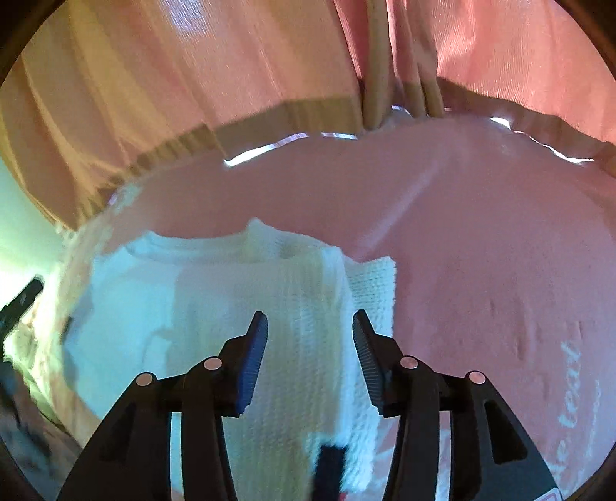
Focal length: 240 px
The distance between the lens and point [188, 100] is 31.8 centimeters.
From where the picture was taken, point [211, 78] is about 26.0 centimeters away.
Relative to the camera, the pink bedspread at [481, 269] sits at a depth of 19.3 centimeters.
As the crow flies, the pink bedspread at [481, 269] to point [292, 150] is 34.3 centimeters.
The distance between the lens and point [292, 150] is 38.4 centimeters.
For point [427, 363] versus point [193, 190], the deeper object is point [193, 190].
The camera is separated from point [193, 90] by 27.0 centimeters.
